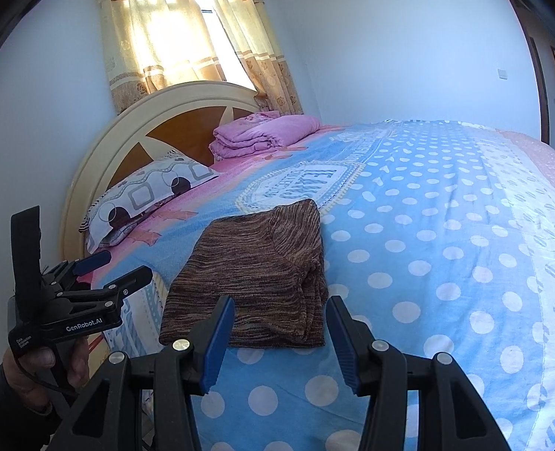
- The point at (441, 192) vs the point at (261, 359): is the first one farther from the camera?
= Yes.
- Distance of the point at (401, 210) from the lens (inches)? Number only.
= 14.3
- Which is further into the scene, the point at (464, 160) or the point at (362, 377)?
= point at (464, 160)
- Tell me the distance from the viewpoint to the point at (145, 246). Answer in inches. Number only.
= 19.8
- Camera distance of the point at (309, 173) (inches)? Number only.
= 24.6
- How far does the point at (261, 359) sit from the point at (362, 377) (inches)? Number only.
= 6.7
